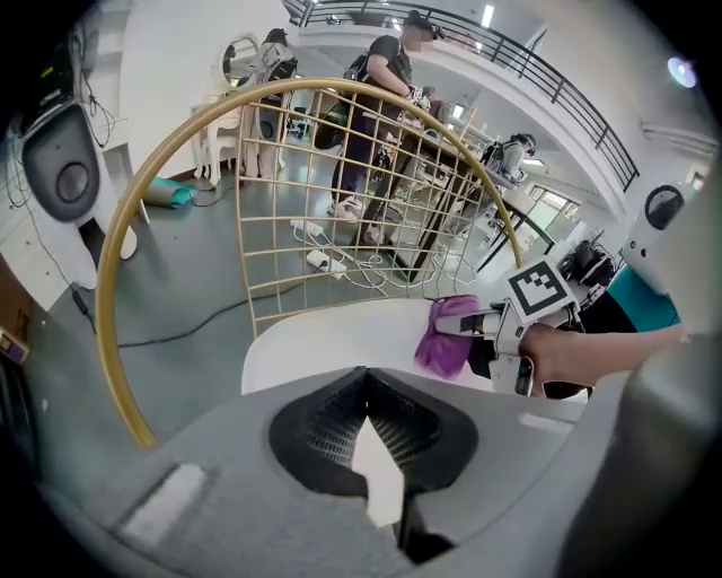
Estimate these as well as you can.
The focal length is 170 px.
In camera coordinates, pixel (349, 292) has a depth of 87.1 cm.
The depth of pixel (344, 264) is 98.4 cm.
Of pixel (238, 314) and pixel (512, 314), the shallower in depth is pixel (512, 314).
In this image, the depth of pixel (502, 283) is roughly 161.3 cm.
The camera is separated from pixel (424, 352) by 24.8 cm.
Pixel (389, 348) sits 24.6 cm from the camera.
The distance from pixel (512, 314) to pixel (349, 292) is 75.9 cm.
